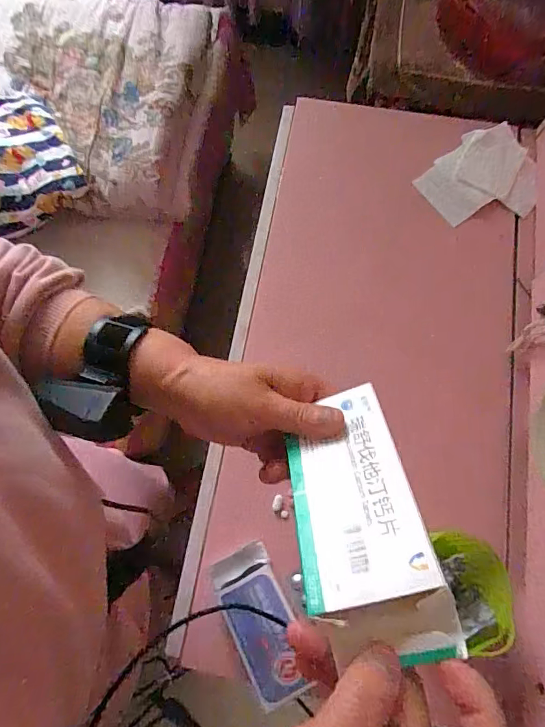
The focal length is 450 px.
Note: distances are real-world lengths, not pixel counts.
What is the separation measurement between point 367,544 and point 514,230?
0.58 meters

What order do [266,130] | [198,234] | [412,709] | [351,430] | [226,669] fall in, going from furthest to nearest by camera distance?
[266,130], [198,234], [226,669], [351,430], [412,709]

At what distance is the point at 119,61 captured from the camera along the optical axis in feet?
2.66

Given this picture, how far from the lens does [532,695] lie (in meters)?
0.47

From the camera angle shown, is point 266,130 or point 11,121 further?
point 266,130

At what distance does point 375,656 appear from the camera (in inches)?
8.53

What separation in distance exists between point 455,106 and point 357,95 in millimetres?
171

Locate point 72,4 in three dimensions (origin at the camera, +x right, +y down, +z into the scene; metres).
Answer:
(-0.407, -0.733, 0.863)

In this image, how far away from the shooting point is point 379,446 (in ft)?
0.89

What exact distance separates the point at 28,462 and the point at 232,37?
1.03 m

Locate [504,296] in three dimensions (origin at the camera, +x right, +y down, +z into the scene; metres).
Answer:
(0.322, -0.093, 0.628)

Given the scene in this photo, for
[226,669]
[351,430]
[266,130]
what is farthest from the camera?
[266,130]

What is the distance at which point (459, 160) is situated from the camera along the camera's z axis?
661 mm

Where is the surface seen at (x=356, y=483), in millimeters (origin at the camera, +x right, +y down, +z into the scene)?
(48, 68, 261)

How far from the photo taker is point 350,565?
9.04 inches

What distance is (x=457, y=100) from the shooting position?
0.77 meters

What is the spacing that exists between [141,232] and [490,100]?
0.68 m

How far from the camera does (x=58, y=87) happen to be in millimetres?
813

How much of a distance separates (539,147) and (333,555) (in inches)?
26.59

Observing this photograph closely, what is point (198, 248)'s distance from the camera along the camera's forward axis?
0.92 meters

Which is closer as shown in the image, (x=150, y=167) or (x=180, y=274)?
(x=150, y=167)

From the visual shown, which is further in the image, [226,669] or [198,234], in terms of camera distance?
[198,234]

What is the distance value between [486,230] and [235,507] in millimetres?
517
